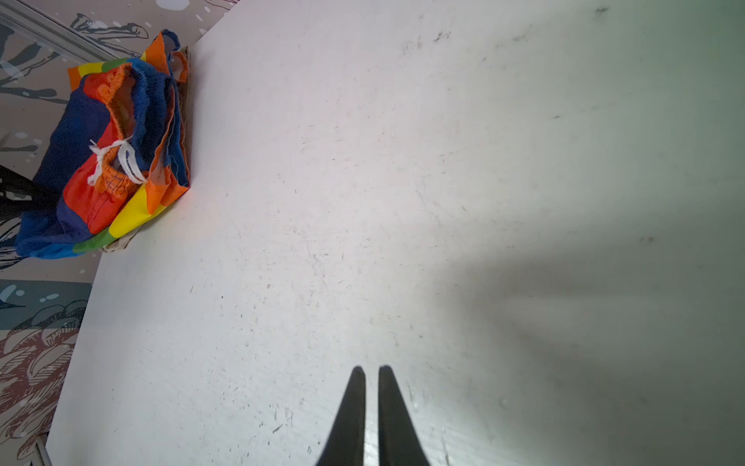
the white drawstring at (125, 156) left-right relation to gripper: Left
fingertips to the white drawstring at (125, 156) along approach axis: 28.6 cm
